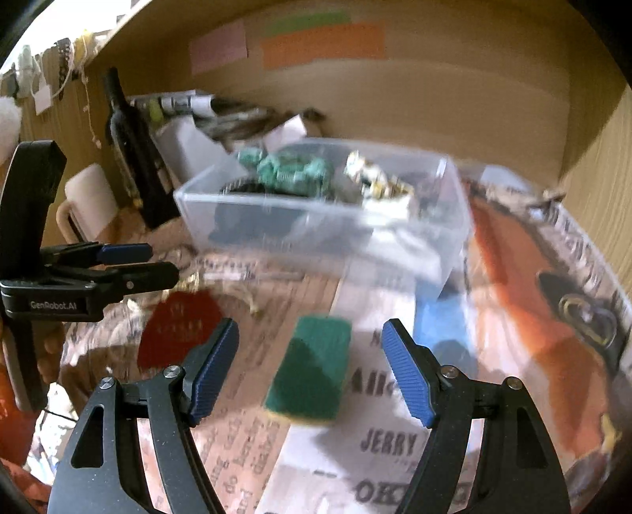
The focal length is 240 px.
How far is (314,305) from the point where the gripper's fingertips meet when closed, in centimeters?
5.8

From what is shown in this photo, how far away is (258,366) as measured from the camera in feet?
0.49

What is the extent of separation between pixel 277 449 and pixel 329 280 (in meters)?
0.14

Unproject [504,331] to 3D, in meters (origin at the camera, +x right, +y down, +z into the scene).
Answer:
(0.151, 0.054, 0.138)

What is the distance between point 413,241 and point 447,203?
0.342 ft

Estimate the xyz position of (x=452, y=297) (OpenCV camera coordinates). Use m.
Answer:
(0.118, 0.029, 0.175)

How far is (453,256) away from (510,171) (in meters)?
0.30

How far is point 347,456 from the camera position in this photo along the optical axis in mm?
100

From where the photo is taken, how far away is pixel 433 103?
0.27 m

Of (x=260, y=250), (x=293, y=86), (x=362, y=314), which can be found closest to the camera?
(x=362, y=314)

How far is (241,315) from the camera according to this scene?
0.19 meters

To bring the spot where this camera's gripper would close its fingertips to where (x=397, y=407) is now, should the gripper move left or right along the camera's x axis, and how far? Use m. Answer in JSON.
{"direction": "right", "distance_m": 0.050}

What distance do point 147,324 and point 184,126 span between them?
295 millimetres

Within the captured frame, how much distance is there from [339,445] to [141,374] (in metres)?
0.15

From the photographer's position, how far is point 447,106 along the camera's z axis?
0.27 metres

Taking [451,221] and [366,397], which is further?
[451,221]

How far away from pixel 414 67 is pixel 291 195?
28.6cm

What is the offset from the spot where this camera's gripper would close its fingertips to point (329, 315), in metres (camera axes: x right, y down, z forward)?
(0.014, 0.003, 0.048)

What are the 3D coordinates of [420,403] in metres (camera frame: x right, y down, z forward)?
(0.037, 0.047, 0.065)

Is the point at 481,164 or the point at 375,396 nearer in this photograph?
the point at 375,396

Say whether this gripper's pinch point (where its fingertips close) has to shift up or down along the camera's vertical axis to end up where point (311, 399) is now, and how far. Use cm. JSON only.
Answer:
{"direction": "down", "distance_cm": 2.9}

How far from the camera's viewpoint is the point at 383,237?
15.9cm

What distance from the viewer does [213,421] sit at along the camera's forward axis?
118 mm

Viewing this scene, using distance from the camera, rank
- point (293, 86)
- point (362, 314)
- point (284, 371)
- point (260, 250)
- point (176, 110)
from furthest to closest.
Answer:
1. point (293, 86)
2. point (176, 110)
3. point (260, 250)
4. point (362, 314)
5. point (284, 371)

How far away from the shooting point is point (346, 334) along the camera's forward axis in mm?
131

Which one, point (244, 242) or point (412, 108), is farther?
point (412, 108)

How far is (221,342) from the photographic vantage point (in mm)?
93
